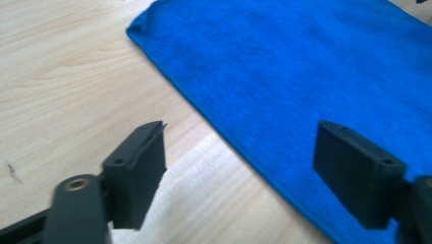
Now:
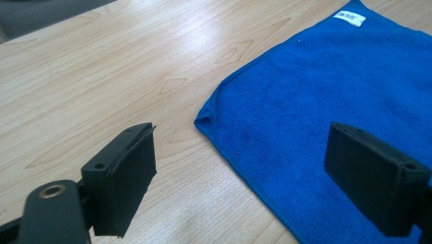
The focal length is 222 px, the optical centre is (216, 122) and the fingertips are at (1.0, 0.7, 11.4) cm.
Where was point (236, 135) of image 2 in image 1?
[168, 46]
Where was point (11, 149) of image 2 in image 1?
out of view
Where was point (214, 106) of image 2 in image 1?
[147, 18]
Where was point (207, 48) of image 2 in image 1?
out of view
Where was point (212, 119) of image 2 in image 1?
[143, 27]
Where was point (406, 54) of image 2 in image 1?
out of view
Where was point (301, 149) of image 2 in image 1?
[227, 60]
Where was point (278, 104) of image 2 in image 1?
[212, 24]
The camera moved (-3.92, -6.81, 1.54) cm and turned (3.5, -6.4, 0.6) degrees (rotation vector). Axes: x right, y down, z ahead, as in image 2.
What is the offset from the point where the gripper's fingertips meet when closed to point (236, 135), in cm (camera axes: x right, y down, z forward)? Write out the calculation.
Match in image 1: (168, 46)
Lens distortion: small
Corrected for the turn = (168, 46) rotated by (-3.5, 6.4, -0.6) degrees = (193, 62)
Parallax in y = 62 − 135 = -73 px
Pixels from centre = 62 − 122 = -60 px
Depth = (focal length × move down − pixels from centre × move ahead) ÷ parallax = (222 × (-6.81) − (-60) × 1.54) ÷ (-73) = (-1511.82 − (-92.4)) ÷ (-73) = -1419.42 ÷ (-73) = 19.4 cm
Right of the camera = (x − centre x) × depth ÷ focal length = (236 − 216) × 19.4 ÷ 222 = 1.7 cm
Down from the camera = (y − centre y) × depth ÷ focal length = (135 − 122) × 19.4 ÷ 222 = 1.1 cm
Offset = (right, down, depth) − fingertips = (1.7, 1.1, 19.4) − (1.0, 0.7, 11.4) = (0.7, 0.4, 8.0) cm
Is that point where the fingertips would close? no
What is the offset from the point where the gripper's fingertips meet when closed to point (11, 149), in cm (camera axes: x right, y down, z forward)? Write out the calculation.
Match in image 1: out of view, so can't triangulate
Depth ≈ 18.7 cm
Right of the camera ≈ -17.4 cm
Down from the camera ≈ 2.4 cm
Offset = (right, down, depth) − fingertips = (-17.4, 2.4, 18.7) − (1.0, 0.7, 11.4) = (-18.4, 1.7, 7.3) cm
Is that point where the fingertips would close? no
